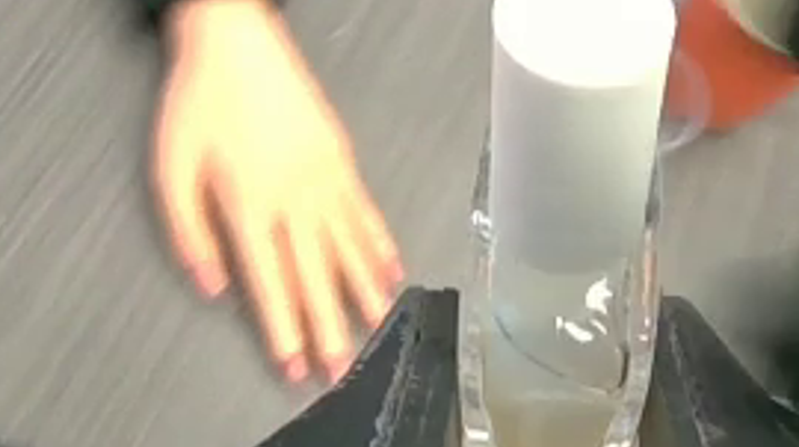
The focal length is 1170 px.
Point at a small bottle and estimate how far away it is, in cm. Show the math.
Location: (563, 220)
Edges: (472, 207), (654, 226)
Apparent size = sqrt((654 - 472)^2 + (226 - 207)^2) = 183 px
Actual size ≈ 1.8 cm
Distance = focal length * actual size / apparent size = 1170 * 1.8 / 183 = 11.5 cm
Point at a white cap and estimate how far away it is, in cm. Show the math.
Location: (584, 22)
Edges: (493, 109), (658, 112)
Apparent size = sqrt((658 - 493)^2 + (112 - 109)^2) = 165 px
Actual size ≈ 1.4 cm
Distance = focal length * actual size / apparent size = 1170 * 1.4 / 165 = 9.9 cm
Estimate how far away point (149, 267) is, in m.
0.52
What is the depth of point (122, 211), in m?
0.53
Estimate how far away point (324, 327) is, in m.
0.52
